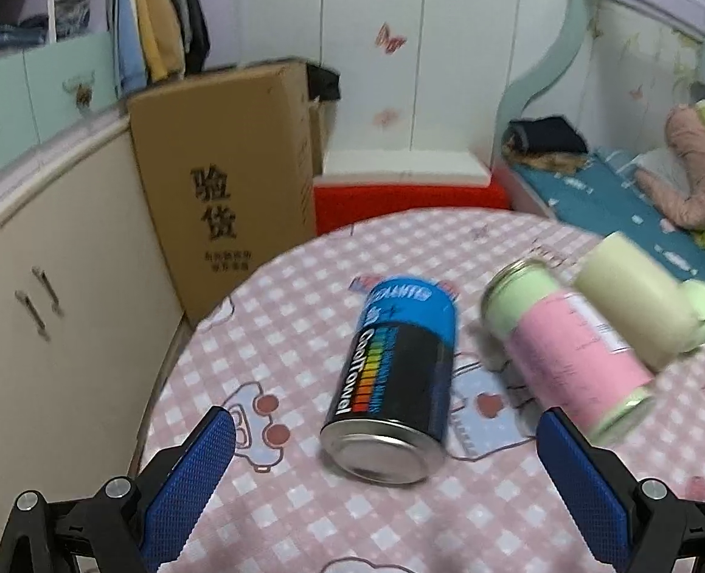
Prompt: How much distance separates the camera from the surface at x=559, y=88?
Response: 134.5 centimeters

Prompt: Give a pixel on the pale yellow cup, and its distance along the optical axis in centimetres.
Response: x=633, y=297, 22.7 centimeters

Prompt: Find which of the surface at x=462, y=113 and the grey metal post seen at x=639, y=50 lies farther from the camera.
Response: Not in view

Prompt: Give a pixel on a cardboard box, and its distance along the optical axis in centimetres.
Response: x=232, y=184, 93.7 centimeters

